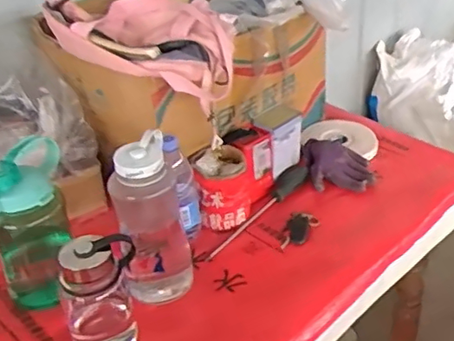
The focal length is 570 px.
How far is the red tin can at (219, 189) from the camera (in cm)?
103.2
